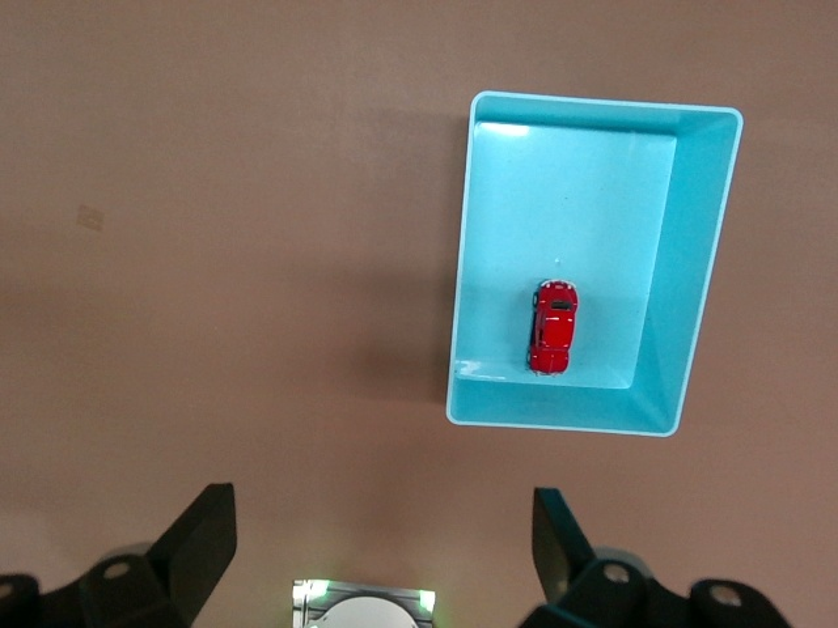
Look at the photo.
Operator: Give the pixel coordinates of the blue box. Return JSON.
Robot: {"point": [701, 262]}
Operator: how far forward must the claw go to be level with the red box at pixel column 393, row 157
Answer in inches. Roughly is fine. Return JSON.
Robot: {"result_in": null}
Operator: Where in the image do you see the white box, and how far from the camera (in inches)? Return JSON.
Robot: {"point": null, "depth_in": null}
